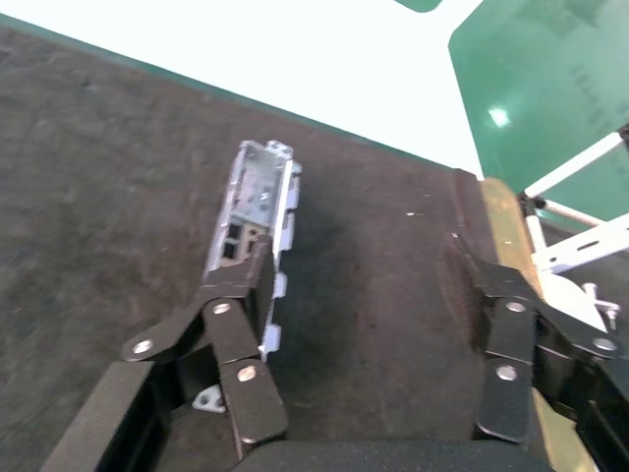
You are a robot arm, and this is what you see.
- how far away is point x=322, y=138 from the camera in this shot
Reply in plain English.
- The camera is separated from point x=322, y=138 by 272 mm.
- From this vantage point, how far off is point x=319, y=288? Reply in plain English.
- In camera coordinates, point x=319, y=288 has a depth of 222 mm.
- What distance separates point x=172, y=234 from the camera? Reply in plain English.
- The z-distance from the camera to point x=172, y=234 is 199 mm.
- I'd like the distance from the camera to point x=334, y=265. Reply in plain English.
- Point x=334, y=265 appears at a camera distance of 233 mm.
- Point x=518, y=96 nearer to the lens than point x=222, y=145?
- no
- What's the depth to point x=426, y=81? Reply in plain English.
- The depth of point x=426, y=81 is 546 mm.
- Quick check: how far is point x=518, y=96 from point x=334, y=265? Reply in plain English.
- Going straight from point x=518, y=96 to point x=334, y=265 covers 1770 mm.
